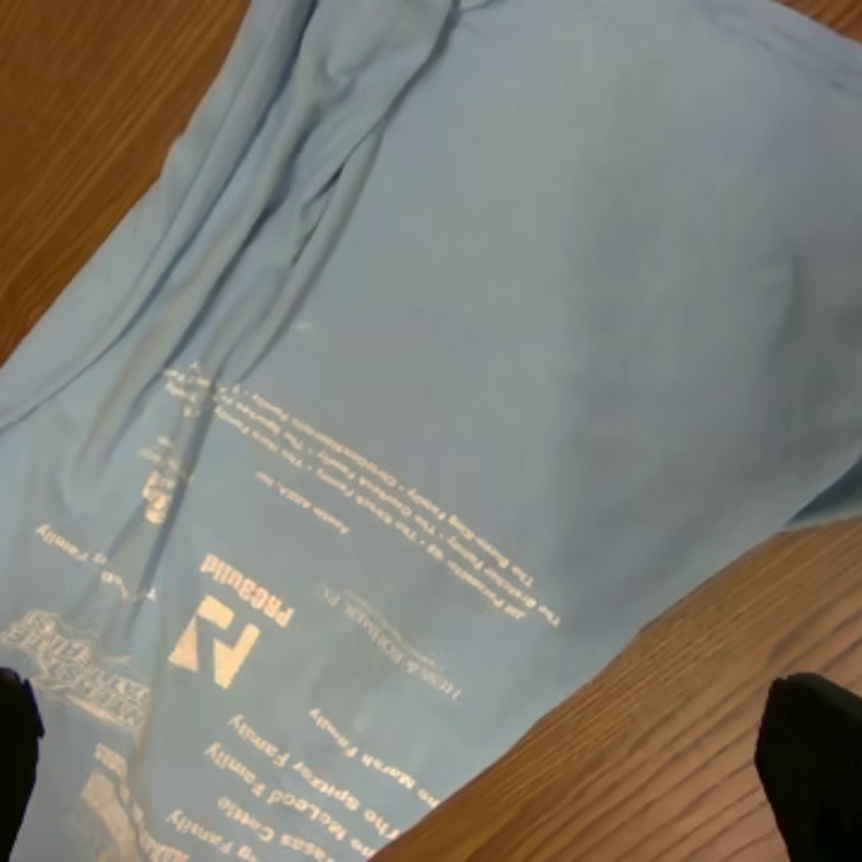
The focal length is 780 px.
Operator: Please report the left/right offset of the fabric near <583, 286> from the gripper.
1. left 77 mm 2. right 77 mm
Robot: 2
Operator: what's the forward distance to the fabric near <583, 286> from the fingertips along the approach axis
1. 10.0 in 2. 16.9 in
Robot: 1
